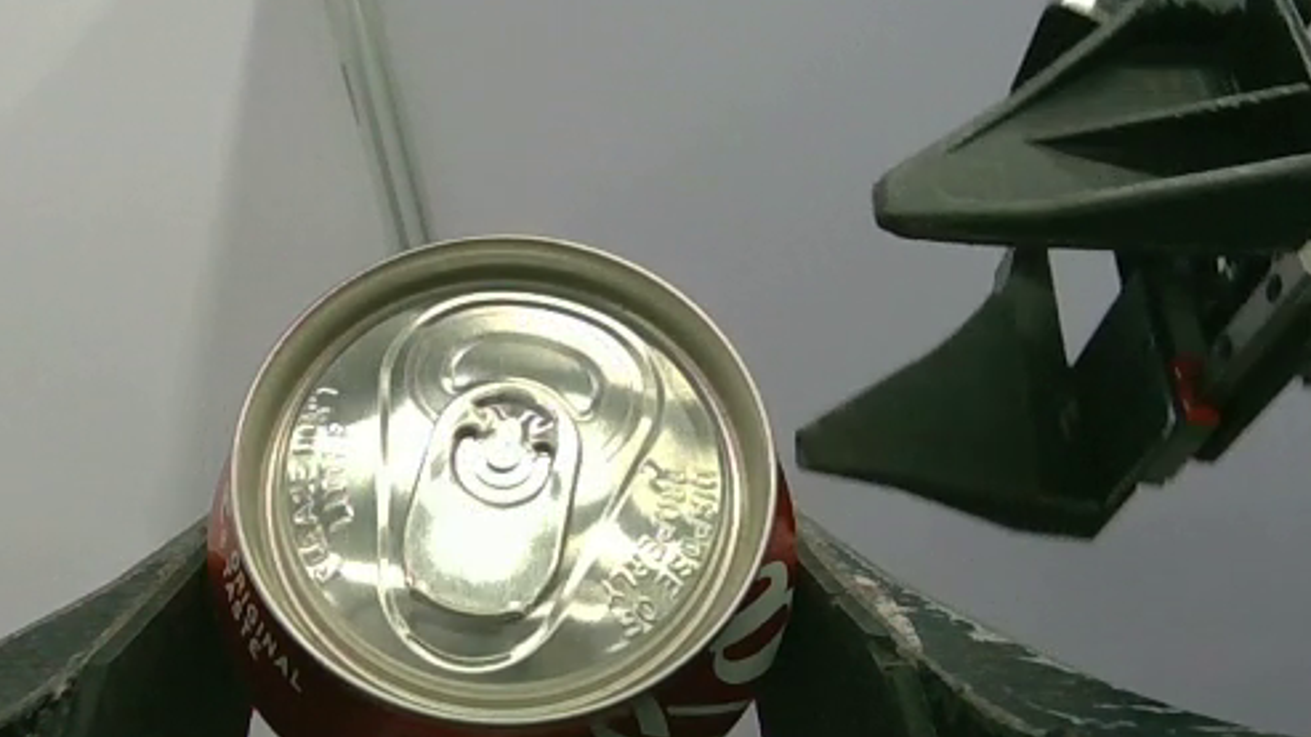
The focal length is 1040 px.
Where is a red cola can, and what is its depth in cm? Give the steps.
Position in the image: (501, 522)
Endpoints: (275, 352), (720, 735)
Apparent size = sqrt((720 - 275)^2 + (735 - 352)^2) = 587 px
Actual size ≈ 5.9 cm
Distance = focal length * actual size / apparent size = 1040 * 5.9 / 587 = 10.5 cm
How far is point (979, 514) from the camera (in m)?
0.27
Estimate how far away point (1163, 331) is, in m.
0.25
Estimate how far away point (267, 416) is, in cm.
10.5
